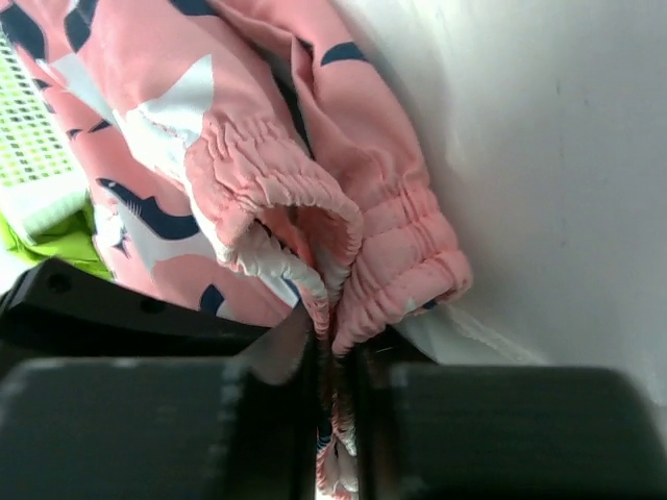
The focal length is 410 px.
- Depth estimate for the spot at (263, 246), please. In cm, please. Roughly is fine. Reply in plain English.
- Seen from the camera, the spot at (263, 246) lies at a depth of 10 centimeters.
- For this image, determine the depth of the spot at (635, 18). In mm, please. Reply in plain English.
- In camera coordinates, the spot at (635, 18) has a depth of 67 millimeters.
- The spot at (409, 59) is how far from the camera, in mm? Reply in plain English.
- The distance from the camera to the spot at (409, 59) is 105 millimeters.
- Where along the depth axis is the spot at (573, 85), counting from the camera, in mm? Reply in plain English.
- Looking through the camera, the spot at (573, 85) is about 78 millimeters away.
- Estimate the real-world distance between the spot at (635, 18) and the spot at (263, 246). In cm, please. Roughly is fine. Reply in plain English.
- The distance separating the spot at (635, 18) and the spot at (263, 246) is roughly 9 centimeters.
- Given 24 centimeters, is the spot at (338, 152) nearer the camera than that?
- Yes
